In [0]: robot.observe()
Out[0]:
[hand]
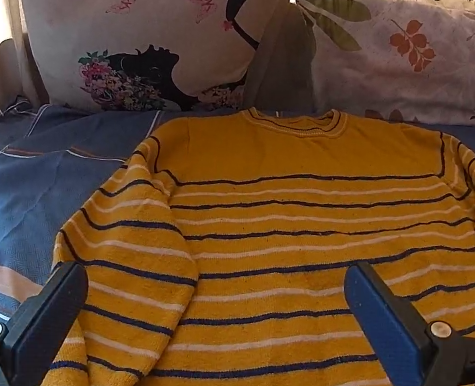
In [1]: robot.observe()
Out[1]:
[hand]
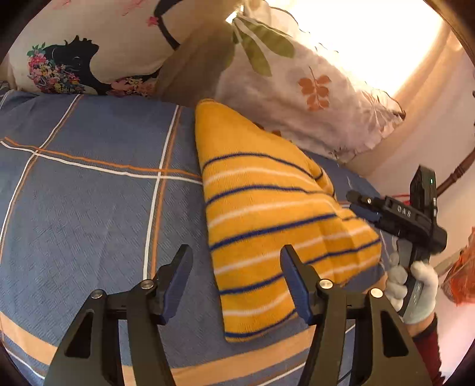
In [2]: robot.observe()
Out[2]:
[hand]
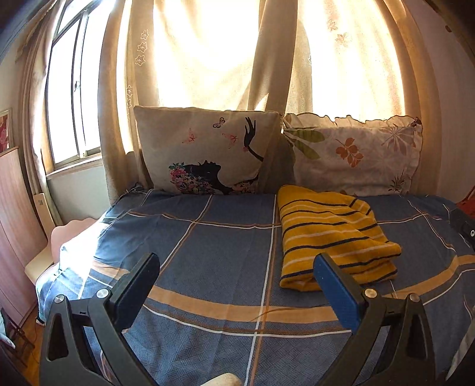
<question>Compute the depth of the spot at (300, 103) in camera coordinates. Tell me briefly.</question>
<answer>I'd say 431 millimetres.</answer>
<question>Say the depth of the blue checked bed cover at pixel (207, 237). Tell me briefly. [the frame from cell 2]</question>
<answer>Around 363 millimetres.</answer>
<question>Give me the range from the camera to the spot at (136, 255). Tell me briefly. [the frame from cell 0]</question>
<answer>The camera is 227 millimetres from the spot at (136, 255).</answer>
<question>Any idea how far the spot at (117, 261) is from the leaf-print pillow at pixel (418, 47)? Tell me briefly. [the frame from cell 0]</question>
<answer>Looks like 481 millimetres.</answer>
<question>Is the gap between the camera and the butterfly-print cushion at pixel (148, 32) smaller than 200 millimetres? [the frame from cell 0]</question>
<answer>no</answer>
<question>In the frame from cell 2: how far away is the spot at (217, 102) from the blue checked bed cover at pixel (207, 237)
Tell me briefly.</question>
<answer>approx 407 millimetres</answer>
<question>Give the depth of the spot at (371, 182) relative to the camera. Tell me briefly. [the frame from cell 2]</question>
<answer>The depth is 431 millimetres.</answer>
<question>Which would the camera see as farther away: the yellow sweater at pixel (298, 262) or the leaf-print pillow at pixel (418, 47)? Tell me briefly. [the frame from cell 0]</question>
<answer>My answer is the leaf-print pillow.</answer>
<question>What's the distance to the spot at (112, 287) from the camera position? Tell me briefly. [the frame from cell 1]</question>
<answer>Looks like 111 millimetres.</answer>
